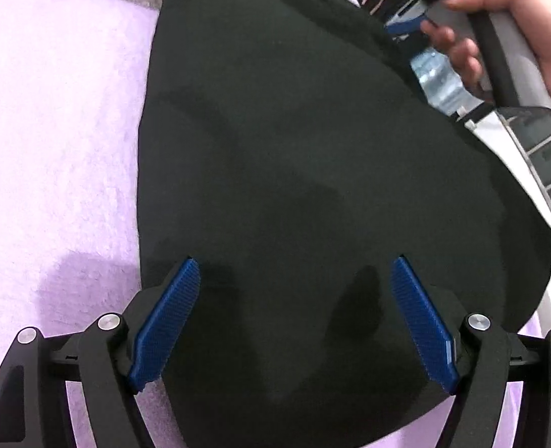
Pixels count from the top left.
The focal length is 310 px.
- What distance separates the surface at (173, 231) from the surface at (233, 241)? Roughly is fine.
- Just about 3 cm.
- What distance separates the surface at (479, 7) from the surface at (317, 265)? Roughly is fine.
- Just about 21 cm.
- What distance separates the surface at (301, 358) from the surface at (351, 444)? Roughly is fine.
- Just about 6 cm.
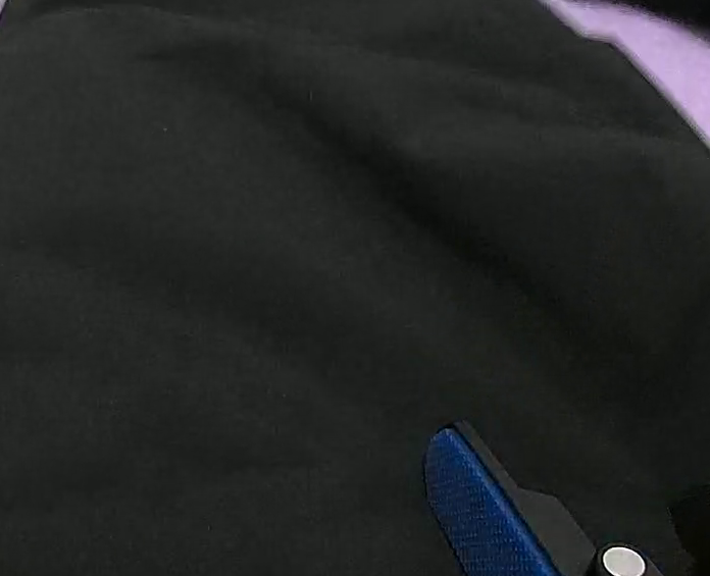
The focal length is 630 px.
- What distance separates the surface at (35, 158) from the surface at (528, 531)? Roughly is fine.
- Just about 13 cm.
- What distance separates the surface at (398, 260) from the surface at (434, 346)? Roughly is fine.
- Just about 2 cm.
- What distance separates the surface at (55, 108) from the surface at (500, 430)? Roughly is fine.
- Just about 14 cm.
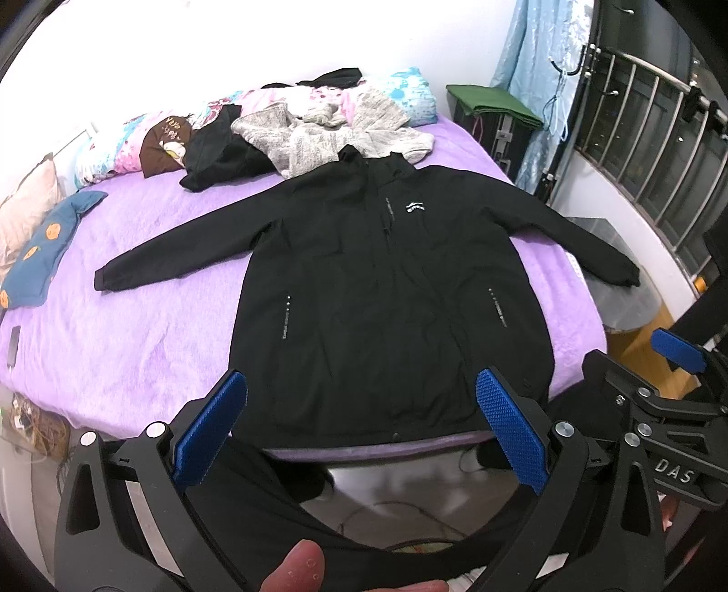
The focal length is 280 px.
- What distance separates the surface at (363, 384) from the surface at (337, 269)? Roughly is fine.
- Just about 24 cm.
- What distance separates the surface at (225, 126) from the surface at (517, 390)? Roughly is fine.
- Just about 120 cm.
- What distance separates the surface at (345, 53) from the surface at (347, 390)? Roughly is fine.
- Just about 143 cm.
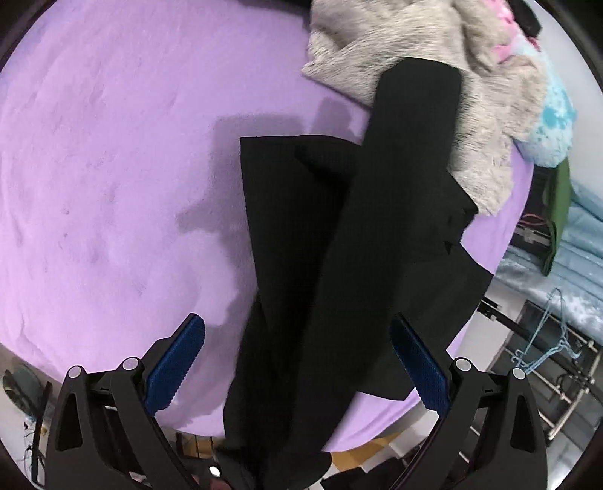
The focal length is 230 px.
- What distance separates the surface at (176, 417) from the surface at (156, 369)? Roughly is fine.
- Just about 37 cm.
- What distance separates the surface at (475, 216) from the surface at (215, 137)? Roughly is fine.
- Just about 48 cm.
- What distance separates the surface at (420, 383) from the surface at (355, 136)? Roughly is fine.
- Just about 26 cm.
